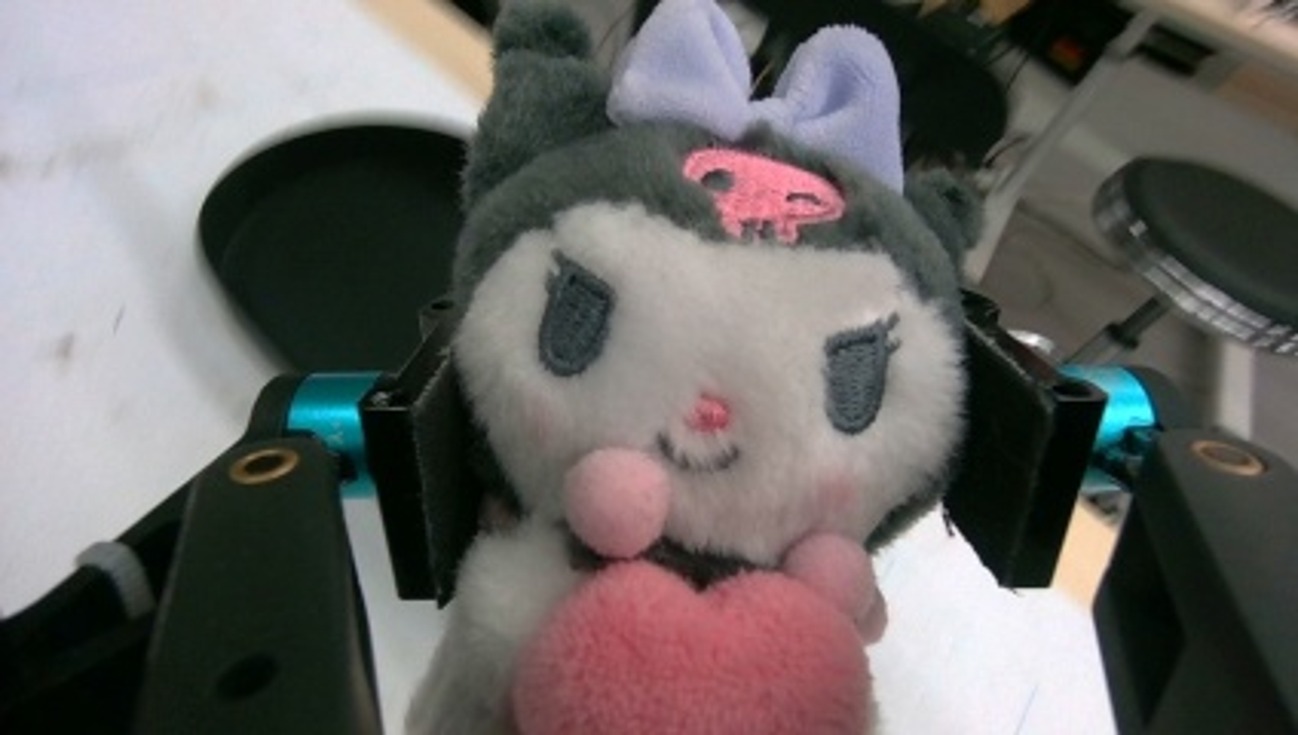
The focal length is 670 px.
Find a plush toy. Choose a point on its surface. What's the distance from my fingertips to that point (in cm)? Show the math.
Where the fingertips would meet: pixel (700, 405), depth ≈ 11.2 cm
Plush toy: pixel (705, 359), depth ≈ 7.4 cm
Ahead = object depth - fingertip depth = 7.4 - 11.2 = -3.8 cm
Right of the fingertips ≈ -0.2 cm
Down from the fingertips ≈ -0.7 cm
Distance = √(ahead² + right² + down²) = √((-3.8)² + (-0.2)² + (-0.7)²) = 3.9 cm
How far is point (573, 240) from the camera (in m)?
0.080
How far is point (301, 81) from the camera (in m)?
0.392
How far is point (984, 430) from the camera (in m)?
0.090
